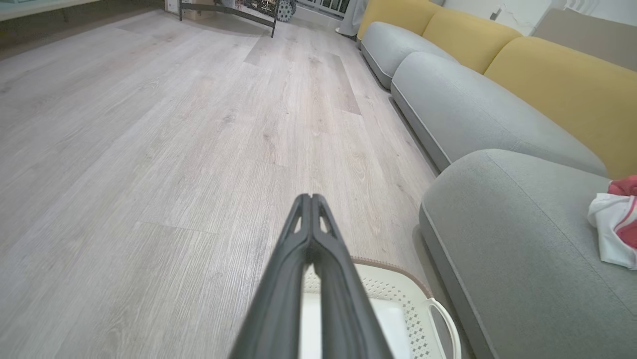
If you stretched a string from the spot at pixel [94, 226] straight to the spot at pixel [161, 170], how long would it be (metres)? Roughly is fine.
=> 0.21 metres
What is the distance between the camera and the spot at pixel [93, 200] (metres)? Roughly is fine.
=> 0.56 metres
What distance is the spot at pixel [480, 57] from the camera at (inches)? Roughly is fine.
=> 69 inches
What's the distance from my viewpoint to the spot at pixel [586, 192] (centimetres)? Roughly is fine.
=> 49 centimetres
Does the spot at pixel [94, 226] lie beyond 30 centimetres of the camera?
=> yes
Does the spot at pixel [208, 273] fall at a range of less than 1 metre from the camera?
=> yes
